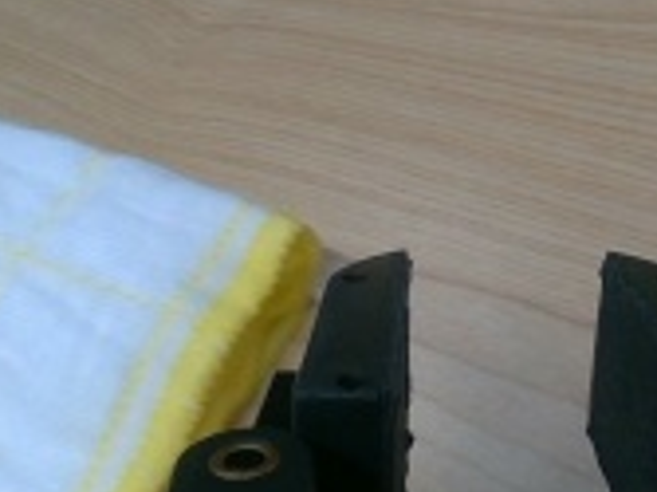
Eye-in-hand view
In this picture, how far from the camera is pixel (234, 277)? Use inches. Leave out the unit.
6
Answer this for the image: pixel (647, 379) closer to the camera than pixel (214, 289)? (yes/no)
yes
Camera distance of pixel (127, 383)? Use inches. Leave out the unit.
6
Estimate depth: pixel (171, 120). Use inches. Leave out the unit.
8
